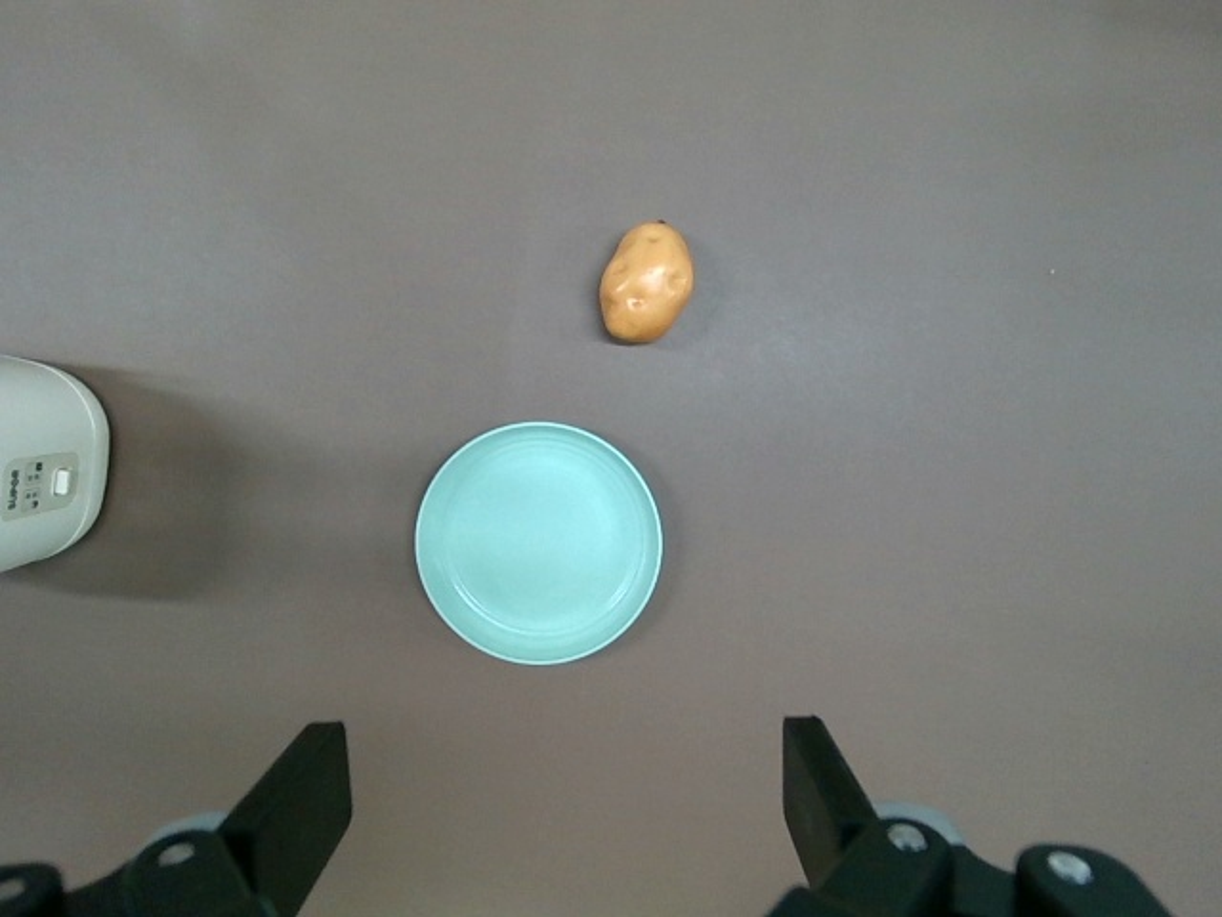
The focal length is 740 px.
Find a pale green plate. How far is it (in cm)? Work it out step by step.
Location: (539, 543)
Edge pixels: (415, 544), (663, 544)
Apparent span = 663 - 415 = 248 px
True span ~ 20.0 cm
Depth = focal length * true span / apparent span = 740 * 20.0 / 248 = 59.7 cm
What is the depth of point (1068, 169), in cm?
59.6
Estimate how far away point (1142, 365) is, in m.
0.612
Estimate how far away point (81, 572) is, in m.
0.611
